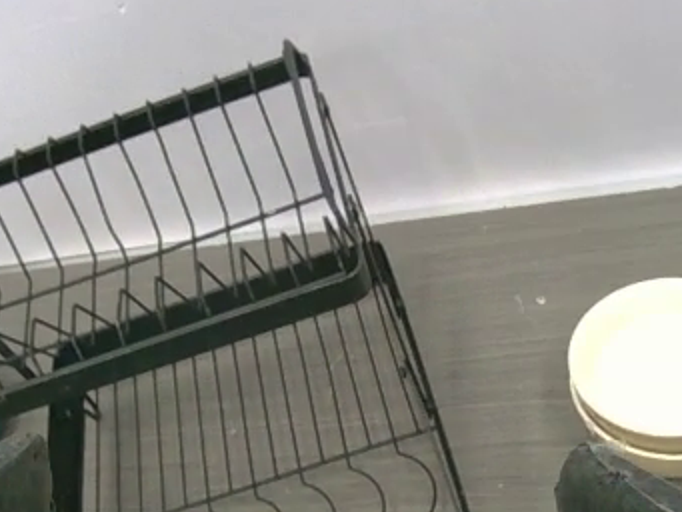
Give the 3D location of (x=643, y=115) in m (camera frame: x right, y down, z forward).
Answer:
(0.237, -0.109, 0.701)

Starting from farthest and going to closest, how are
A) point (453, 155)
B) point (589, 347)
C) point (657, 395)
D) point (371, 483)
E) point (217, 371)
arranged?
point (453, 155), point (217, 371), point (371, 483), point (589, 347), point (657, 395)

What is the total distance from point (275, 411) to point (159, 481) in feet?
0.338

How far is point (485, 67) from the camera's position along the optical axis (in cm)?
68.8

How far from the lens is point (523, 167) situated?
75.1 cm

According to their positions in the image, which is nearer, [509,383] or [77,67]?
[509,383]

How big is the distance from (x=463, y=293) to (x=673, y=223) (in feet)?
0.565

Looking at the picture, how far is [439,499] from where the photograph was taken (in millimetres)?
578

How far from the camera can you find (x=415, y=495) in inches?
22.81

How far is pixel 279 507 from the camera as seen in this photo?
598 mm

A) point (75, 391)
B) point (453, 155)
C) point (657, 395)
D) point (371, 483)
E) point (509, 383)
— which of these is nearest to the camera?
point (75, 391)

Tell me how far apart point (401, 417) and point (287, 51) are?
26.8 cm

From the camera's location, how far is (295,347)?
699 millimetres

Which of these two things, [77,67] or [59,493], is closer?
[59,493]

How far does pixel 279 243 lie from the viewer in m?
0.807

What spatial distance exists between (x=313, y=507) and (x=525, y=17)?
15.13 inches

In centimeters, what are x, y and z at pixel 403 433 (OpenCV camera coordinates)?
(4.5, 12.8, 61.6)

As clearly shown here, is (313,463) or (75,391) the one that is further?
(313,463)

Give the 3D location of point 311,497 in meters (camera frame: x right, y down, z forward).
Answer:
(-0.021, 0.170, 0.596)

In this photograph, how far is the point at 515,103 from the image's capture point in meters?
0.706

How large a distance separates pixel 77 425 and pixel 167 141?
0.260 meters

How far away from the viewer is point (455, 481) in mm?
558

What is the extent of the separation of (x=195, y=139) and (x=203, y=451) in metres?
0.278
